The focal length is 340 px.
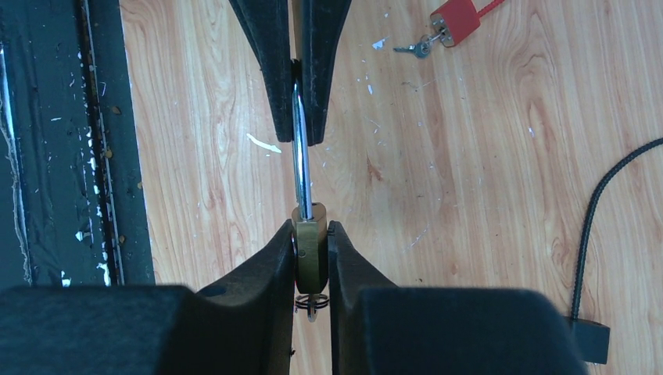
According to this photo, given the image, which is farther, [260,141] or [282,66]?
[260,141]

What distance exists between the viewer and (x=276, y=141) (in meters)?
0.298

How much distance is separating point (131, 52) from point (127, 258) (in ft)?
0.609

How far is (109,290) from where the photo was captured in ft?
0.113

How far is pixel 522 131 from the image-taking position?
11.97 inches

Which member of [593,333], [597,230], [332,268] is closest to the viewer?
[332,268]

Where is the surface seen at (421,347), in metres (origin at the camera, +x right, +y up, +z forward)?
(0.008, -0.015, 0.031)

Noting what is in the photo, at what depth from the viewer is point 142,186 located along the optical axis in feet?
1.010

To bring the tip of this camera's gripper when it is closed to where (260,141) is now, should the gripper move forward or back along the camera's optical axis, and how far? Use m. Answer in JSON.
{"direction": "forward", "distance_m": 0.148}

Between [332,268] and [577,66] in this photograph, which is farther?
[577,66]

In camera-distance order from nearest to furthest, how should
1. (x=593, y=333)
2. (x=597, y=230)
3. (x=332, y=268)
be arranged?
(x=332, y=268), (x=593, y=333), (x=597, y=230)

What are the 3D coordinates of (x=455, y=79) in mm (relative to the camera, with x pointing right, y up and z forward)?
(115, 96, 304)

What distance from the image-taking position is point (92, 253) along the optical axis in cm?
29.1

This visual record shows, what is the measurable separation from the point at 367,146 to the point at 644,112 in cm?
25.9

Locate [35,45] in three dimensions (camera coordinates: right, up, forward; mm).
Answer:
(-258, 123, 294)

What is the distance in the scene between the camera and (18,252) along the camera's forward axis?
0.937ft

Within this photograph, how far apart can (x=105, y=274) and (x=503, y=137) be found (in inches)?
14.69

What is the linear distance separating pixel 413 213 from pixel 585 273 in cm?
16.6

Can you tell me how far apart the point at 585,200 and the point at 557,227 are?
37mm

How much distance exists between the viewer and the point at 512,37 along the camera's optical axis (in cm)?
30.7

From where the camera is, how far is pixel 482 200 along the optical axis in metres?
0.301

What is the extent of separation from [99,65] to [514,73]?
38.3 centimetres

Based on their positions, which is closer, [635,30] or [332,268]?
[332,268]

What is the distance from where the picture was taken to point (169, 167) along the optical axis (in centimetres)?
29.5

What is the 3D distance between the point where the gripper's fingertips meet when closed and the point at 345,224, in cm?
15.0

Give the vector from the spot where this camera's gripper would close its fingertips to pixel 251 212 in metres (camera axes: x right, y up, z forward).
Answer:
(-0.062, -0.004, 0.146)

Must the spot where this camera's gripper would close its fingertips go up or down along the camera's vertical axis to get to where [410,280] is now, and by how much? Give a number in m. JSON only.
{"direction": "down", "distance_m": 0.065}
